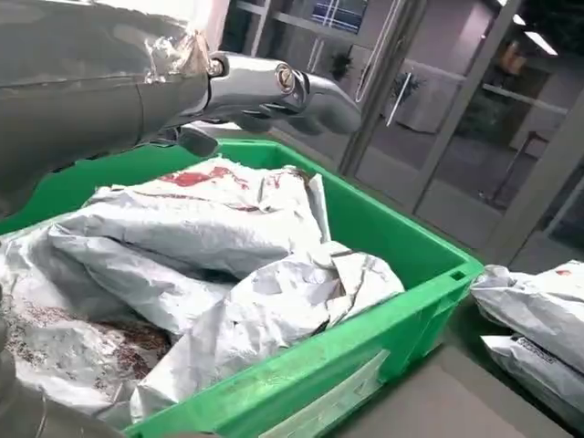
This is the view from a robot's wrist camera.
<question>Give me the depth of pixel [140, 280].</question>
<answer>roughly 8.9 in</answer>
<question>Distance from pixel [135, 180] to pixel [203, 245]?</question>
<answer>roughly 5.4 in</answer>
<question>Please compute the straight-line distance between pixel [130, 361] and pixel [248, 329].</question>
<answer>roughly 3.2 in</answer>
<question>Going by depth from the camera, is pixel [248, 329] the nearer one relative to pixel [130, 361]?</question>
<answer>yes</answer>
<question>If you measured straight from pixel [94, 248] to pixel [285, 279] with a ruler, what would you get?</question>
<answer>roughly 4.7 in</answer>
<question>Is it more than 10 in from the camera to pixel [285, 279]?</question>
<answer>no</answer>
